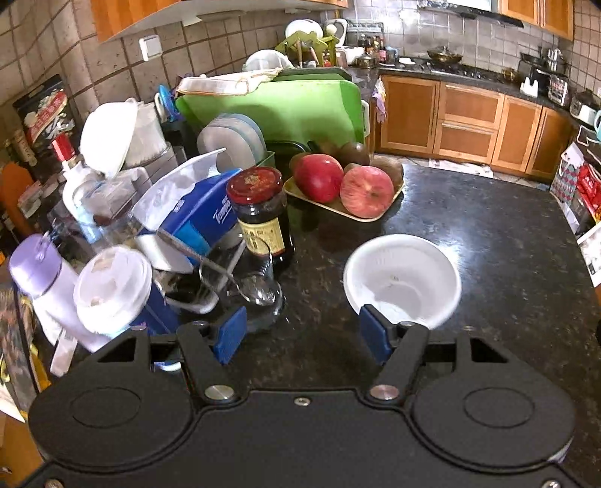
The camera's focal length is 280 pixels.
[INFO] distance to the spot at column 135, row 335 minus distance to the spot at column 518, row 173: -1.98 m.
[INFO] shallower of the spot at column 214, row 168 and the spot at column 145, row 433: The spot at column 145, row 433.
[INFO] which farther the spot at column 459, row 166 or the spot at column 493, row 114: The spot at column 459, row 166.
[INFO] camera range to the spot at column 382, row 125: 2.27 m.
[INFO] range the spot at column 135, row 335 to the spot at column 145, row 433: 0.05 m.
